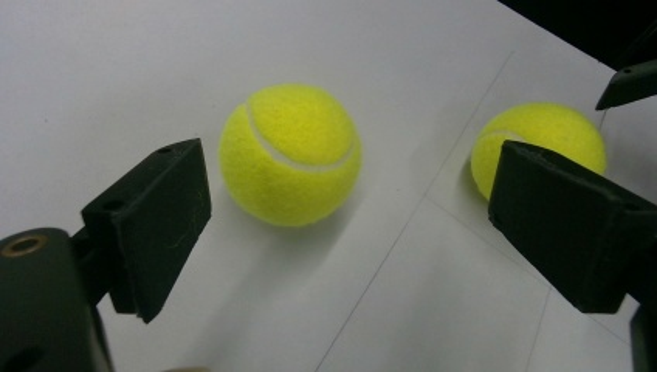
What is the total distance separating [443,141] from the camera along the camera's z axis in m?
0.233

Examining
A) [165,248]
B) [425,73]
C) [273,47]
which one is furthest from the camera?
[425,73]

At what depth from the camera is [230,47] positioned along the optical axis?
8.98 inches

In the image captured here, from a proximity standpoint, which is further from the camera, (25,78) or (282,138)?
(25,78)

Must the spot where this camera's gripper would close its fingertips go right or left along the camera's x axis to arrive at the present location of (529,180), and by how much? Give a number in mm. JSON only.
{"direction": "right", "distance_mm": 45}

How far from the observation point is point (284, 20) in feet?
0.824

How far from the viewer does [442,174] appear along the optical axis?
0.220 metres

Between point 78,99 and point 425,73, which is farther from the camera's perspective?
point 425,73

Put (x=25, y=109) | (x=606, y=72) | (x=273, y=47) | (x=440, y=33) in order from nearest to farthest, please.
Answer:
(x=25, y=109) → (x=273, y=47) → (x=440, y=33) → (x=606, y=72)

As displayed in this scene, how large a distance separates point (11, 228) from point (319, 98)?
0.152m

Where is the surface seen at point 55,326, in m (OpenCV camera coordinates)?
(-0.038, 0.020, 0.047)

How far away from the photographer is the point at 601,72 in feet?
1.040

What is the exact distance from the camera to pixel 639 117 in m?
0.295

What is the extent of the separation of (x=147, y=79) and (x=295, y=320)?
16.4 centimetres

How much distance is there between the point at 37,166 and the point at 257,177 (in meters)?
0.121

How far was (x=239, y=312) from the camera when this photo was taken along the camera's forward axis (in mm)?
157

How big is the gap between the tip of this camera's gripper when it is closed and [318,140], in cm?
3.1

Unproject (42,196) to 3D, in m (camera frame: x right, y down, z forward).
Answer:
(-0.138, 0.005, 0.161)

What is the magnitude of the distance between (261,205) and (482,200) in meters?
0.150

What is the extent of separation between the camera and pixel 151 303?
2.86 inches

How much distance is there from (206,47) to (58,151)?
4.25 inches

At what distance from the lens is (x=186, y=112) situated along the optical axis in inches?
7.80

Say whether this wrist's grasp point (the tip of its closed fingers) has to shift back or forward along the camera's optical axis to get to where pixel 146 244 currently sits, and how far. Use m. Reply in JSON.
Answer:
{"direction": "back", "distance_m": 0.037}

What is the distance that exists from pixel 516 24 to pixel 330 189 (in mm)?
302

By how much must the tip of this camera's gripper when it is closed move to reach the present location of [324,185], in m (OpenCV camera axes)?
(-0.006, 0.004, 0.030)

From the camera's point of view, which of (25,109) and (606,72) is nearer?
(25,109)

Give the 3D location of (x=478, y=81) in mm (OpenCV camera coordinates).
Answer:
(121, -85, 271)
